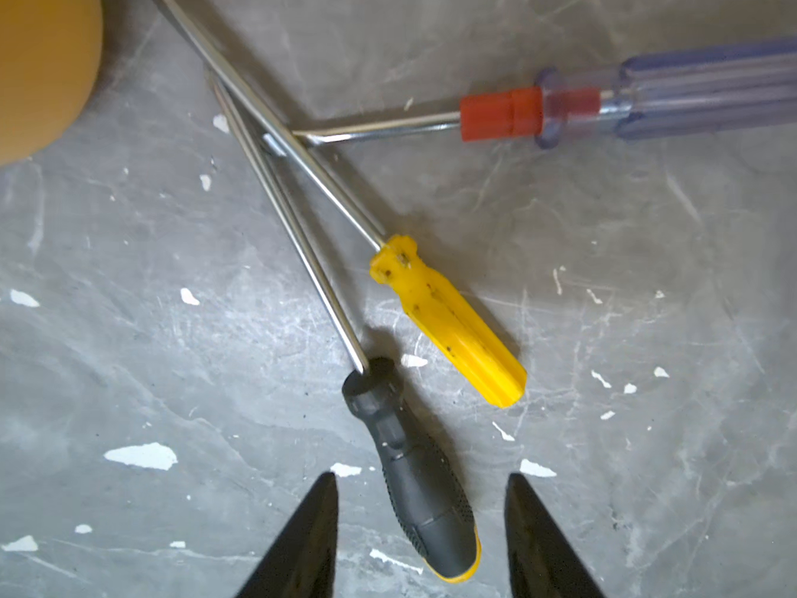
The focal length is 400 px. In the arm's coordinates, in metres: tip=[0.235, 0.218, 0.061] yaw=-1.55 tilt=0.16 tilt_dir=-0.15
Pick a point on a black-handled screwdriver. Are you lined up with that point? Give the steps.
Black-handled screwdriver: at (411, 462)
Spot straight below the gripper: (404, 378)
Offset right in the picture: about 0.003 m
Offset up in the picture: about -0.024 m
Picture right, in the arm's axes = (cos(yaw), sin(yaw)) = (cos(-1.55), sin(-1.55)) = (0.021, -1.000)
Picture up, in the arm's axes = (-sin(yaw), cos(yaw)) = (1.000, 0.021)
Move = offset right * picture right + offset up * picture up = 0.003 * (0.021, -1.000) + (-0.024) * (1.000, 0.021) = (-0.024, -0.004) m
Goal = tip + move = (0.235, 0.218) + (-0.024, -0.004) = (0.211, 0.214) m
Length of the move = sqrt((-0.024)^2 + (-0.004)^2) = 0.024 m
Lined up (within 0.02 m)? 0.024 >= 0.02, so no
